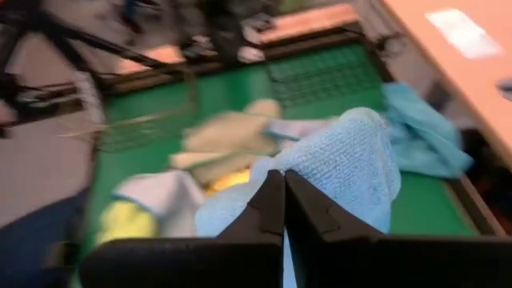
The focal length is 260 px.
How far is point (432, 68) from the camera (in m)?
0.63
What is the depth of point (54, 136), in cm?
70.6
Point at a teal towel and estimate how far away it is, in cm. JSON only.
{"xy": [426, 136], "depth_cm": 49.1}
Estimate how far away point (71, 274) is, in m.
0.49
